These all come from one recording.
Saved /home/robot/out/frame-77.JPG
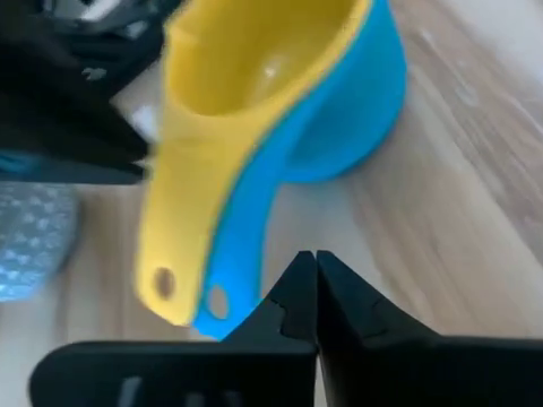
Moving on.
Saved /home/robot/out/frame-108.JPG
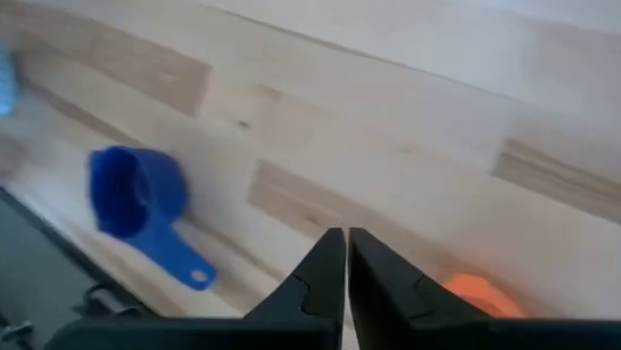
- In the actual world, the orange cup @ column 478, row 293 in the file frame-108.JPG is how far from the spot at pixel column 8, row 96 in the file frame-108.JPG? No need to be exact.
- About 52 cm
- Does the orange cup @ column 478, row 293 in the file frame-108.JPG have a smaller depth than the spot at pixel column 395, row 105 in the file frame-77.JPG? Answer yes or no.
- No
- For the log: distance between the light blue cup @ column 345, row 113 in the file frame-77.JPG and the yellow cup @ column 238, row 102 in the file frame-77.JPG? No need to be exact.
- About 5 cm
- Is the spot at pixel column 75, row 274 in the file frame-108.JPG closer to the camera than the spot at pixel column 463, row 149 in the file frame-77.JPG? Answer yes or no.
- No
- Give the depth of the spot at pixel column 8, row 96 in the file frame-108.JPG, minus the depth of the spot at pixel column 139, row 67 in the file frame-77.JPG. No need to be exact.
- 15 cm
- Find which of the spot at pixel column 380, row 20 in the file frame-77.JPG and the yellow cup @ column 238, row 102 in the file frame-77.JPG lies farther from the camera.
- The yellow cup @ column 238, row 102 in the file frame-77.JPG
